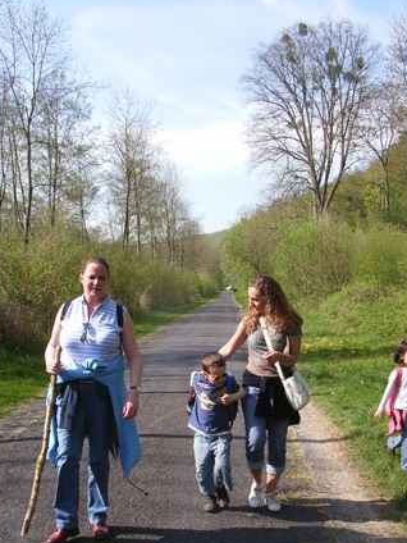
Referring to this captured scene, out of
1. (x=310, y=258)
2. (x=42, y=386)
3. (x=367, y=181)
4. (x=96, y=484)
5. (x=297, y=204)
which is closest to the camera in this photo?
(x=96, y=484)

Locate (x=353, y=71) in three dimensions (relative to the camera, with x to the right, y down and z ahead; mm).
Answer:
(9912, -13110, 37022)

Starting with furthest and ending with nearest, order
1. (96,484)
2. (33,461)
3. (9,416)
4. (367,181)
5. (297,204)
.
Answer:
(367,181) > (297,204) > (9,416) > (33,461) > (96,484)

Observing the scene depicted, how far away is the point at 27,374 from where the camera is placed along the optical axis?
1121 centimetres

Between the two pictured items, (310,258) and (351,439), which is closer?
(351,439)

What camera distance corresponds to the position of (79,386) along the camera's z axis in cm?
403

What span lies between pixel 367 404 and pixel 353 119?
3237 centimetres

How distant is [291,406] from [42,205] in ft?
76.8

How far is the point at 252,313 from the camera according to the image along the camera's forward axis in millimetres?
4580

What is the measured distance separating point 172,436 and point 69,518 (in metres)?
3.09

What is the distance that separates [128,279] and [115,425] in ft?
79.8

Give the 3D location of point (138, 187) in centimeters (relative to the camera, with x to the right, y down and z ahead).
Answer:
(-391, -504, 3393)

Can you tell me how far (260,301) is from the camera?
450 centimetres

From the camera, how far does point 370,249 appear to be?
24.4 metres

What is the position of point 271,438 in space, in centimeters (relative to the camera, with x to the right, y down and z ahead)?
(58, 142, 455)

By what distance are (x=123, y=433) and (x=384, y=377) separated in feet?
23.1

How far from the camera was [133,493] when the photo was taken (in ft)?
16.0

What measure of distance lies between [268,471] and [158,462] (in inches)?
64.3

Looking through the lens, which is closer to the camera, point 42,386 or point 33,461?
point 33,461

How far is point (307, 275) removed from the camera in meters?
28.7

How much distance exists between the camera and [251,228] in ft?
140

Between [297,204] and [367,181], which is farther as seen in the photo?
[367,181]

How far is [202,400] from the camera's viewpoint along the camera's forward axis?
4.56 metres
